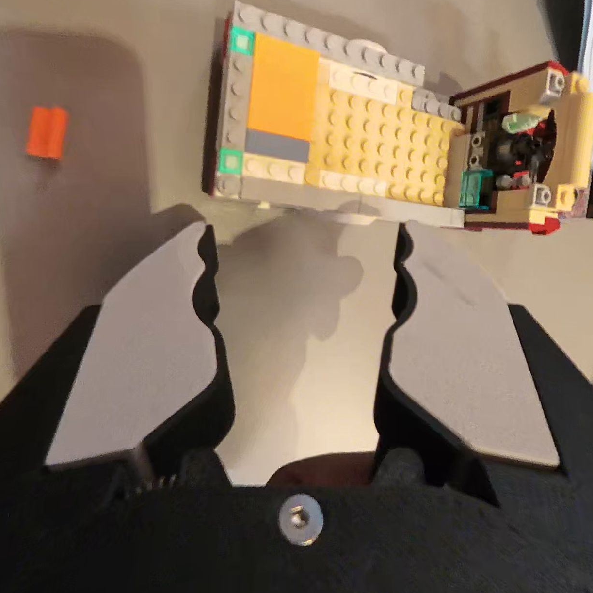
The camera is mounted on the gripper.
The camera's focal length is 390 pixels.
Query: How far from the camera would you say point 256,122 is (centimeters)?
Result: around 13.0 centimeters
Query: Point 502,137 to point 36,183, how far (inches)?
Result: around 6.9 inches
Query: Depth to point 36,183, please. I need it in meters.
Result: around 0.131 meters
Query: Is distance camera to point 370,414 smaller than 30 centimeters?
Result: yes
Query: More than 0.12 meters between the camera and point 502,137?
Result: yes
